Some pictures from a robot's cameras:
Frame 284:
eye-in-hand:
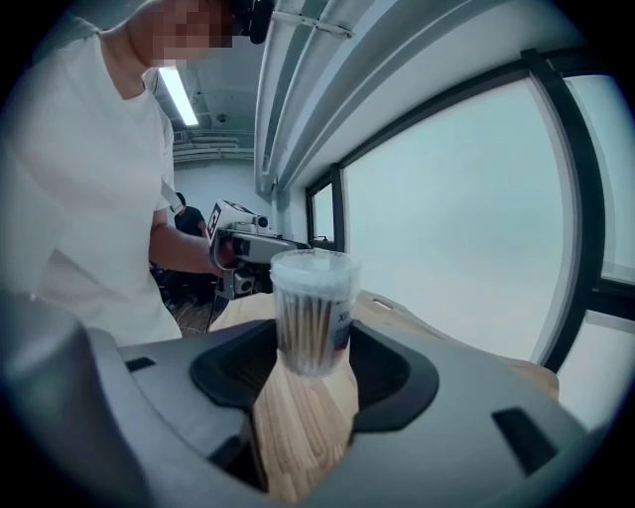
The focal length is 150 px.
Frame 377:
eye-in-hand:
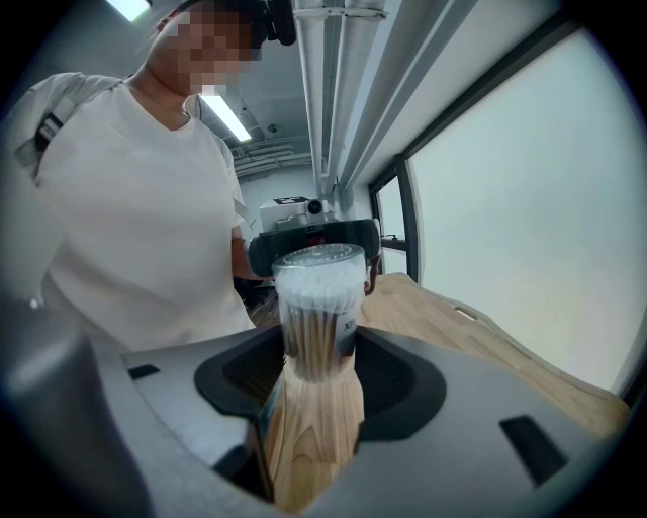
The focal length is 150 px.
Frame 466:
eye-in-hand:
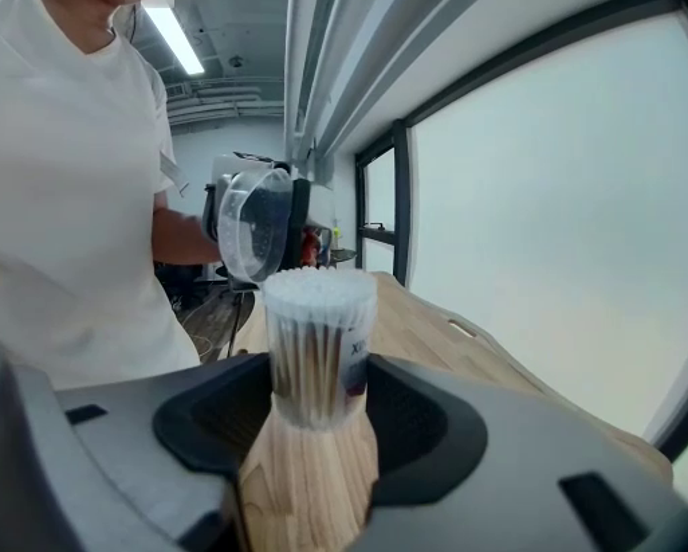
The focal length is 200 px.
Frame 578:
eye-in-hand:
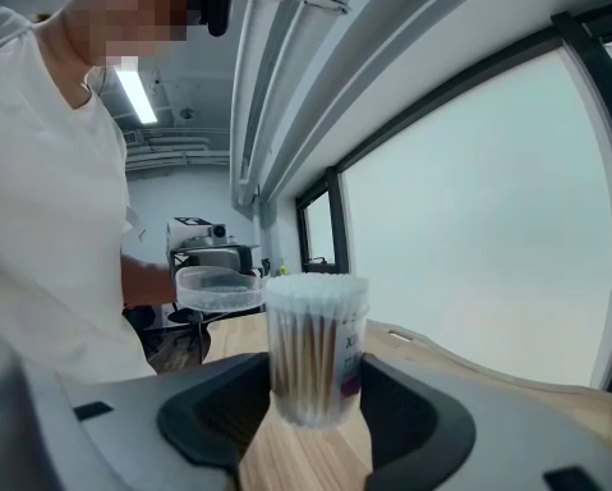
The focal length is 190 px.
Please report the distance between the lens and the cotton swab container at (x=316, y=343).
7.3 cm.

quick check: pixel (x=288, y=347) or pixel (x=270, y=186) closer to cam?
Pixel (x=288, y=347).

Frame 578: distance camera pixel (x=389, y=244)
114.9 cm.

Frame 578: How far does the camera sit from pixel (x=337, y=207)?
158.4 cm.

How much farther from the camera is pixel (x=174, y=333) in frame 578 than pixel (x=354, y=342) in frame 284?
233.7 cm.

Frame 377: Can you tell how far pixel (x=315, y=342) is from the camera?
7.8 cm.

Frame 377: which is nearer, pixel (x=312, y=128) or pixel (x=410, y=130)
Pixel (x=410, y=130).

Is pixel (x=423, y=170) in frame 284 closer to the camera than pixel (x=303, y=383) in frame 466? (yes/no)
No.

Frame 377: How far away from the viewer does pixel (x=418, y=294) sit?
70.0 cm.

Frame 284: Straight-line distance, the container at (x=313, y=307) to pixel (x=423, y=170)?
101.0 cm.

